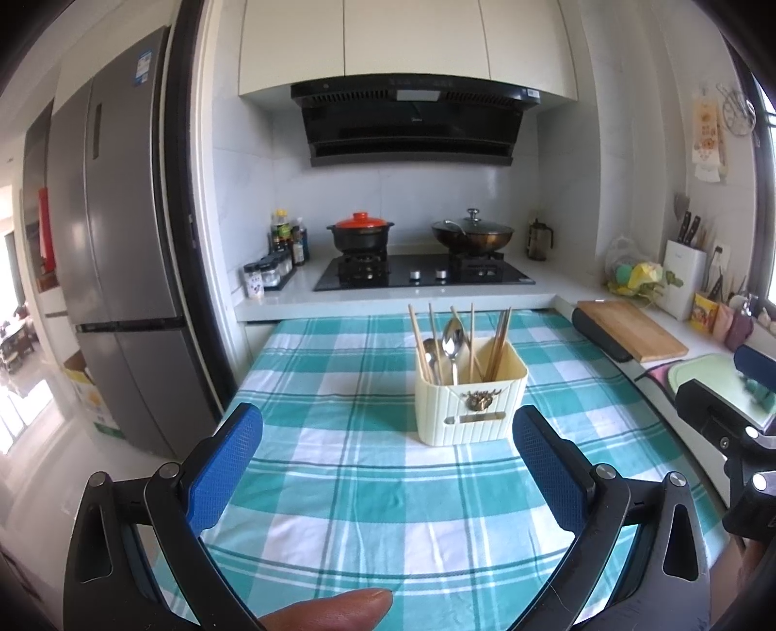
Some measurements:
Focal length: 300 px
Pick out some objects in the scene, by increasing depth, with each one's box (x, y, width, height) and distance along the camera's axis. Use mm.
- cream utensil holder: [415, 338, 113, 108]; 403 mm
- metal spoon: [442, 317, 23, 68]; 475 mm
- metal spoon: [423, 338, 19, 47]; 484 mm
- black range hood: [291, 74, 249, 92]; 958 mm
- black pot with red lid: [327, 211, 67, 43]; 997 mm
- black gas stove: [314, 251, 221, 40]; 1059 mm
- glass kettle: [527, 219, 27, 42]; 1202 mm

